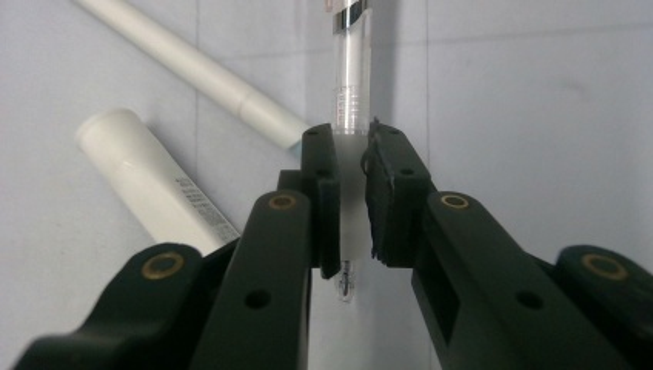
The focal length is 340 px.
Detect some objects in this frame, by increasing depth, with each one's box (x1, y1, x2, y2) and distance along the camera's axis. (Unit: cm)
1. white tube: [75, 109, 239, 256], 12.0 cm
2. white tube: [74, 0, 310, 150], 12.5 cm

